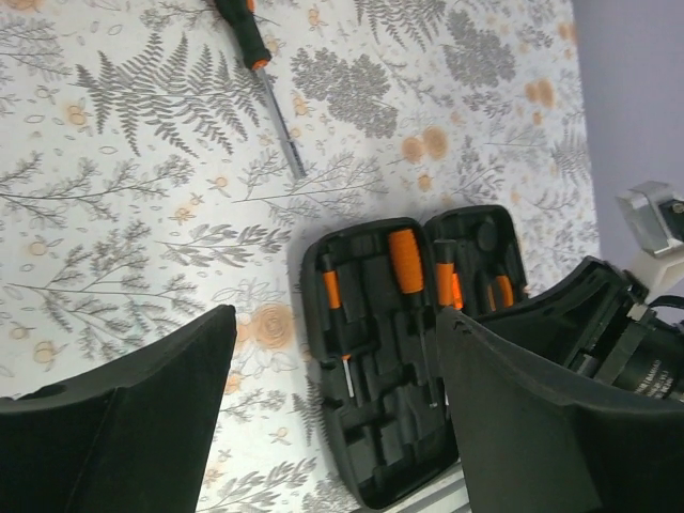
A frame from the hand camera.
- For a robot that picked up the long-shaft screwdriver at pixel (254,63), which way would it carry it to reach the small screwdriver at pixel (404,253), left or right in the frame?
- right
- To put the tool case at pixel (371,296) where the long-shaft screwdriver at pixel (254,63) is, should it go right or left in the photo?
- left
